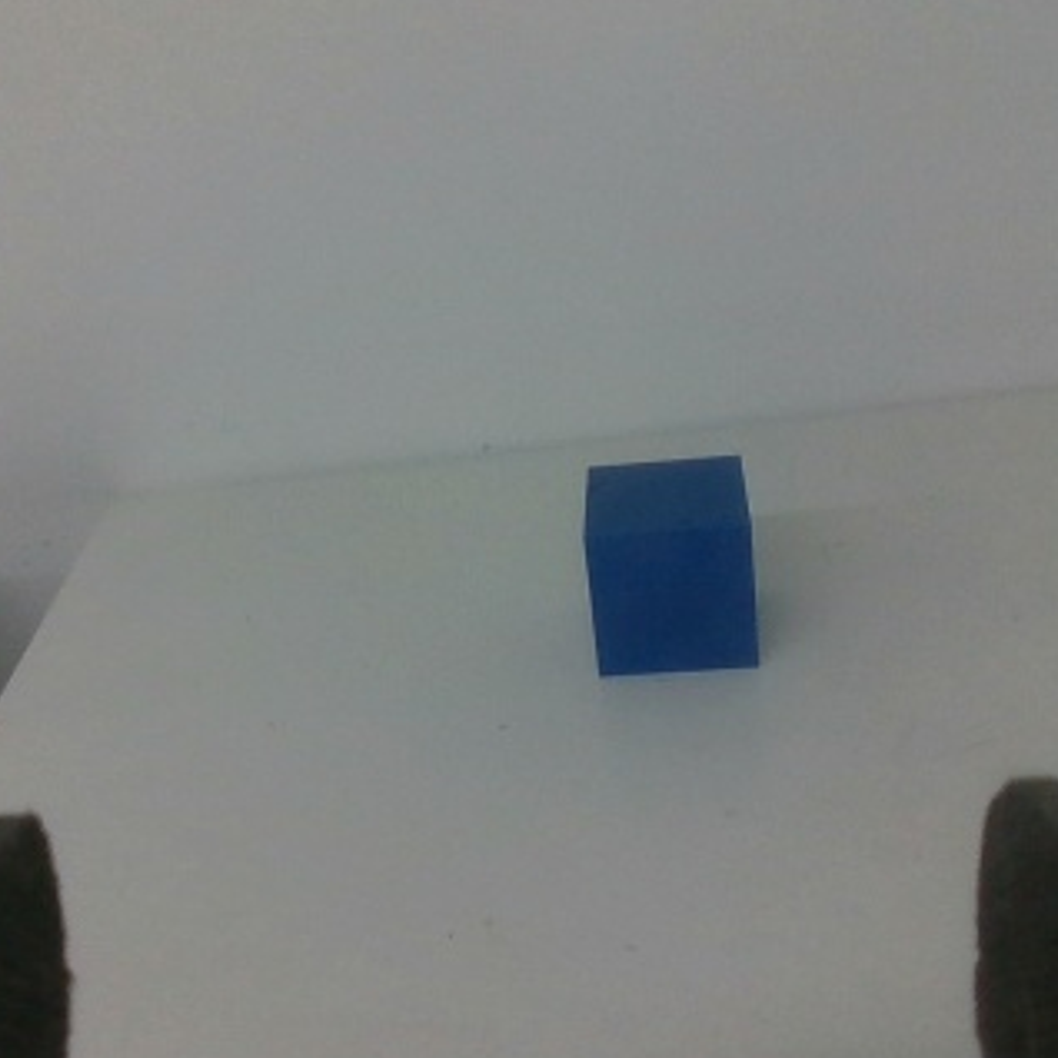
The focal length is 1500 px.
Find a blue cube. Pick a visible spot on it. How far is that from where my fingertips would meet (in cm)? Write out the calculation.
Where the fingertips would meet: at (548, 892), depth ≈ 11.9 cm
Blue cube: at (667, 527), depth ≈ 44.8 cm
Ahead = object depth − fingertip depth = 44.8 − 11.9 = 32.9 cm
Right of the fingertips ≈ 4.6 cm
Down from the fingertips ≈ -2.9 cm
Straight-line distance = √(ahead² + right² + down²) = √(32.9² + 4.6² + (-2.9)²) = 33.3 cm
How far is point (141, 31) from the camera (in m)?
0.59
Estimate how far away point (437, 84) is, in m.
0.59
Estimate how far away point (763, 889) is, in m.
0.38
